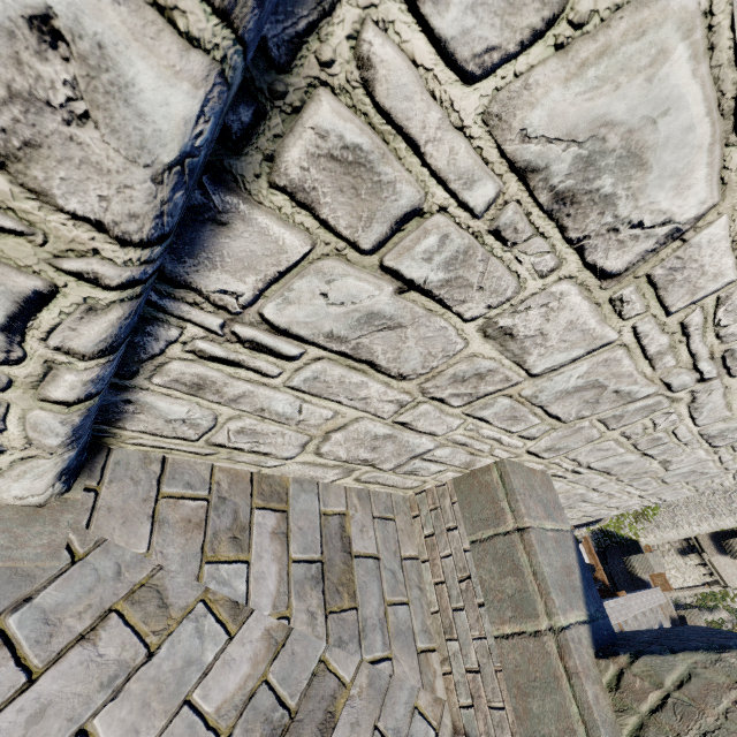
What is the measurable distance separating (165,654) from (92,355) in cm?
155

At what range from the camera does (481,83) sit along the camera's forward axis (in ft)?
2.72

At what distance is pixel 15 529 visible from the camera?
1.55 m

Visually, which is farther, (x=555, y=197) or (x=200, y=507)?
(x=200, y=507)

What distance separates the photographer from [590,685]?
2230 mm

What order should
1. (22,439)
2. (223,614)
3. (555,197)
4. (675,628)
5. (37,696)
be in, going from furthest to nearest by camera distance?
1. (675,628)
2. (223,614)
3. (37,696)
4. (22,439)
5. (555,197)

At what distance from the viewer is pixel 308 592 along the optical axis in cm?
237

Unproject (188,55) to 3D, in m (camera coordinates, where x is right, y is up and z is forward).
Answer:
(-0.25, 0.44, 0.52)

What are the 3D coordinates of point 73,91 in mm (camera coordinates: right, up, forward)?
(-430, 403, 536)

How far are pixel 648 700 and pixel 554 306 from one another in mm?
2502

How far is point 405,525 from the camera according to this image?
334 centimetres

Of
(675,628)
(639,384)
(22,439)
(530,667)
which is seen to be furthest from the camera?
(675,628)

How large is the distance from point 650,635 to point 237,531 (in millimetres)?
3169

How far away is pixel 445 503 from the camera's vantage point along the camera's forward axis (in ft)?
10.7

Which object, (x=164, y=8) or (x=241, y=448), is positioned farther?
(x=241, y=448)

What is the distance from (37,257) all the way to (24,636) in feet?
5.25

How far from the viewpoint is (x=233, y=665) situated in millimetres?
1892

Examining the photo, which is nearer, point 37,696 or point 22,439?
point 22,439

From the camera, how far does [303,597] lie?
2326mm

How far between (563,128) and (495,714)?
11.0 feet

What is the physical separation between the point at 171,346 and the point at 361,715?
2.44 m

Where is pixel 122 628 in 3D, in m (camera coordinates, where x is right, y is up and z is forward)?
(-1.11, -1.17, 1.66)

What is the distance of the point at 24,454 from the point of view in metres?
1.38
